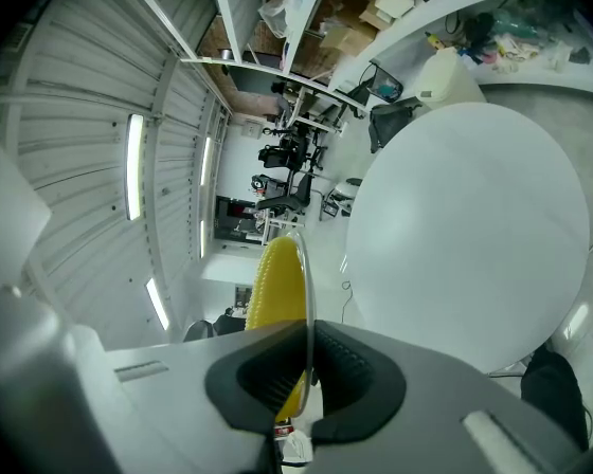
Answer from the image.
| range to the corn at (277, 287) | 11.7 cm. |
| the corn at (277, 287) / the surface at (299, 123) distance | 341.4 cm. |
| distant one of the surface at (382, 196), the surface at (310, 111) | The surface at (310, 111). |
| measured depth of the surface at (396, 315) | 24.7 cm. |
| depth of the surface at (365, 276) | 35.3 cm. |
